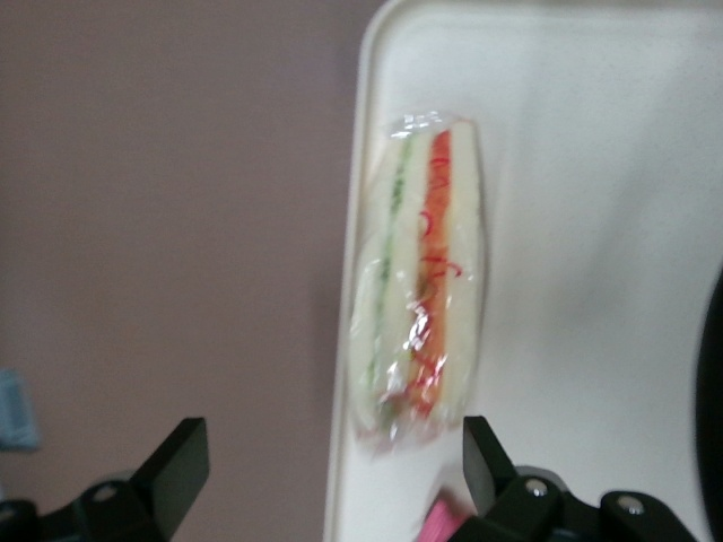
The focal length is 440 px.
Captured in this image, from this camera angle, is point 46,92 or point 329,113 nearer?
point 329,113

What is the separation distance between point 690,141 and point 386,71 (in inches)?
5.92

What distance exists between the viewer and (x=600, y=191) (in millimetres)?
217

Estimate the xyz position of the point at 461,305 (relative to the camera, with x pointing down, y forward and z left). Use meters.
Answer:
(0.018, 0.235, -0.051)

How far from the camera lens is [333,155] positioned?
0.244 metres

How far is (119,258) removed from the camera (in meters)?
0.291

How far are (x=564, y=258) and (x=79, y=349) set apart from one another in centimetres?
33.5

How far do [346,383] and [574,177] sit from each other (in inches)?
6.92

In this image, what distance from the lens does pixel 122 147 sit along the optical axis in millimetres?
271

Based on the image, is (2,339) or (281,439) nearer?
(281,439)

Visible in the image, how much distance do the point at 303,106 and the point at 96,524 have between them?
21.2 centimetres

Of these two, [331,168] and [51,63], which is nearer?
[331,168]

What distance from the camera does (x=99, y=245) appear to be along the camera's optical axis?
0.292 m

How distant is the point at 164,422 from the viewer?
318mm

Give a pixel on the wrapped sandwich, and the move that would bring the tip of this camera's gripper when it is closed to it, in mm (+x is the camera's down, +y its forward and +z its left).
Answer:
[417, 288], offset (-44, 82, -37)

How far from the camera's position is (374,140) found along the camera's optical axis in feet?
0.773

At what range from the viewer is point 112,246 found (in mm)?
290

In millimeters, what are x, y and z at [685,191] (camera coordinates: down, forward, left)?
(-39, 209, -155)
